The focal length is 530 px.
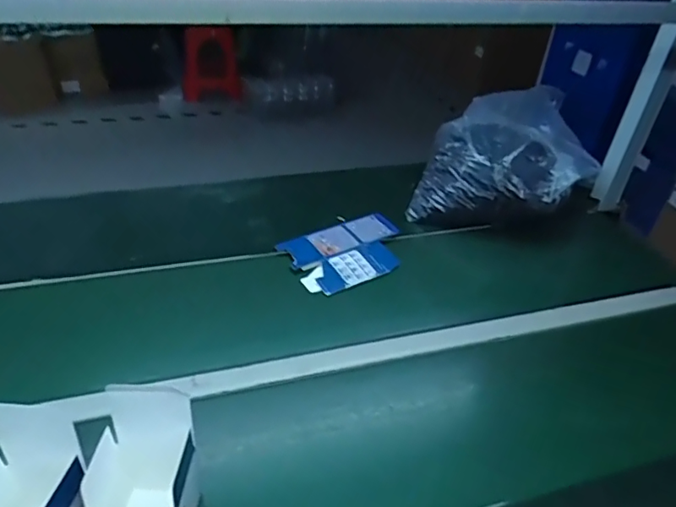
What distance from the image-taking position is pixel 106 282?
87.7 centimetres

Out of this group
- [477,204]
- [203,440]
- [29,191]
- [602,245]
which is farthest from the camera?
[29,191]

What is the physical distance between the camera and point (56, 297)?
0.85 meters

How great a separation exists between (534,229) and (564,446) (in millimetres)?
425

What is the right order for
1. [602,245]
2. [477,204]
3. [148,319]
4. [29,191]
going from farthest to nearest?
1. [29,191]
2. [602,245]
3. [477,204]
4. [148,319]

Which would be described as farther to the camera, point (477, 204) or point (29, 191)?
point (29, 191)

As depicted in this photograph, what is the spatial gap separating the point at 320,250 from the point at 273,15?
1.802ft

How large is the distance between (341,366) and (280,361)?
0.09 m

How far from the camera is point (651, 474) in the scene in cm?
66.6

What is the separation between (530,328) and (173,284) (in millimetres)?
608

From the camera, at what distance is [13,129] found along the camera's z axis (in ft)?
7.88

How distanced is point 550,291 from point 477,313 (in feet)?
0.81

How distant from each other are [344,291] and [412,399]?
208mm

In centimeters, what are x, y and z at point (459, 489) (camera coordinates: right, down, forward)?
(18.3, 35.6, 79.8)

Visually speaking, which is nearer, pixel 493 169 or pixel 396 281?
pixel 396 281

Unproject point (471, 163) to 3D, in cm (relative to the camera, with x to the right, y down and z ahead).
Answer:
(26.2, -17.7, 104.3)

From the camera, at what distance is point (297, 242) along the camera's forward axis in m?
0.97

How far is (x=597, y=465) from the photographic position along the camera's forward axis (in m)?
0.83

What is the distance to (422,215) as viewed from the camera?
106.9 cm

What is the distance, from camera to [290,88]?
2.67 meters

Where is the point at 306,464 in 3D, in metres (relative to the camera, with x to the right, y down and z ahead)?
(-0.046, 0.305, 0.765)

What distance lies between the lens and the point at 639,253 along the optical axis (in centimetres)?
116.8

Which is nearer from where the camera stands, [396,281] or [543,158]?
[396,281]
